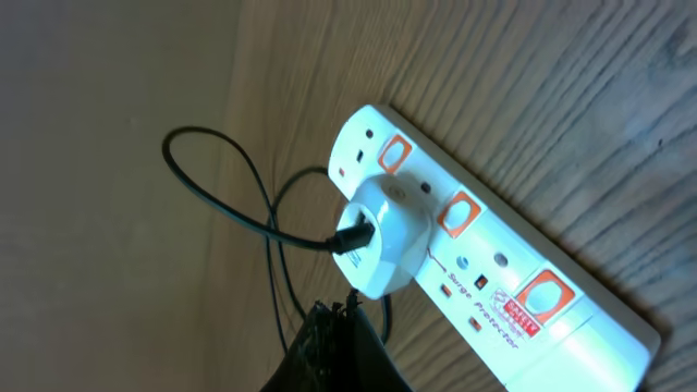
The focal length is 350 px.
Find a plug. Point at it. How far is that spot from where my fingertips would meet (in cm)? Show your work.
Where the fingertips would meet: at (344, 324), depth ≈ 9.5 cm
Plug: at (381, 266), depth ≈ 19.2 cm
Forward = object depth - fingertip depth = 19.2 - 9.5 = 9.7 cm
Right of the fingertips ≈ 2.0 cm
Down from the fingertips ≈ 0.4 cm
Distance = √(forward² + right² + down²) = √(9.7² + 2.0² + 0.4²) = 9.9 cm
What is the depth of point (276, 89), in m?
0.375
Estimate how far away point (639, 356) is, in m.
0.140
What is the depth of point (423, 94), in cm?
22.8
